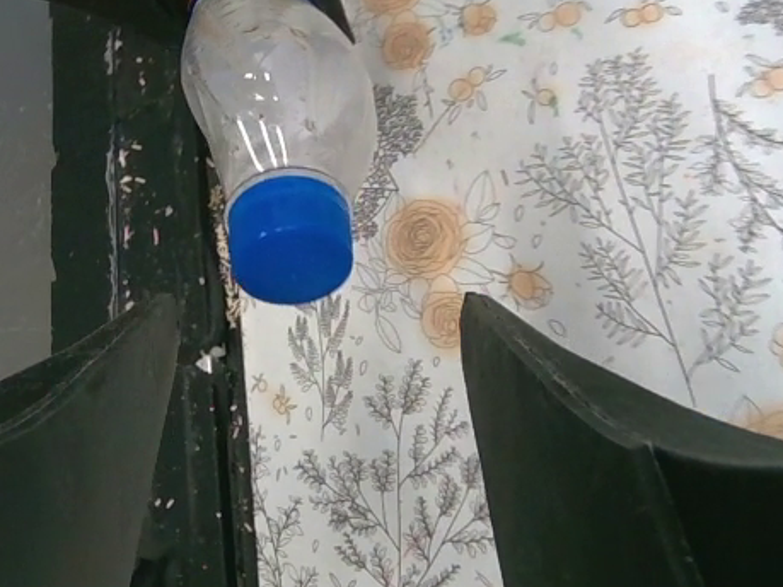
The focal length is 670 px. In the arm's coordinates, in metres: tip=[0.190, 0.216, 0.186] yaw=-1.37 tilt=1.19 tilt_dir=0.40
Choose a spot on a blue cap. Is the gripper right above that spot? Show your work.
Blue cap: pixel (292, 246)
Going straight down, the gripper lands at: (491, 363)
Gap right in the picture ≈ -0.006 m
Gap up in the picture ≈ 0.015 m
Picture right, in the arm's axes = (cos(yaw), sin(yaw)) = (cos(-1.37), sin(-1.37)) = (0.199, -0.980)
Picture up, in the arm's axes = (-sin(yaw), cos(yaw)) = (0.980, 0.199)
Move = gap right × picture right + gap up × picture up = -0.006 × (0.199, -0.980) + 0.015 × (0.980, 0.199) = (0.014, 0.009) m
Target = tip + move = (0.190, 0.216) + (0.014, 0.009) = (0.204, 0.225) m
Distance to move = √(0.014² + 0.009²) = 0.017 m
Lined up (within 0.02 m)? 0.017 < 0.02, so yes
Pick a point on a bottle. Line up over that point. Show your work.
Bottle: pixel (277, 81)
Going straight down, the gripper lands at: (491, 363)
Gap right in the picture ≈ -0.014 m
Gap up in the picture ≈ 0.061 m
Picture right, in the arm's axes = (cos(yaw), sin(yaw)) = (cos(-1.37), sin(-1.37)) = (0.199, -0.980)
Picture up, in the arm's axes = (-sin(yaw), cos(yaw)) = (0.980, 0.199)
Move = gap right × picture right + gap up × picture up = -0.014 × (0.199, -0.980) + 0.061 × (0.980, 0.199) = (0.057, 0.026) m
Target = tip + move = (0.190, 0.216) + (0.057, 0.026) = (0.247, 0.242) m
Distance to move = √(0.057² + 0.026²) = 0.063 m
Lined up to begin with (within 0.02 m)? 0.063 ≥ 0.02, so no
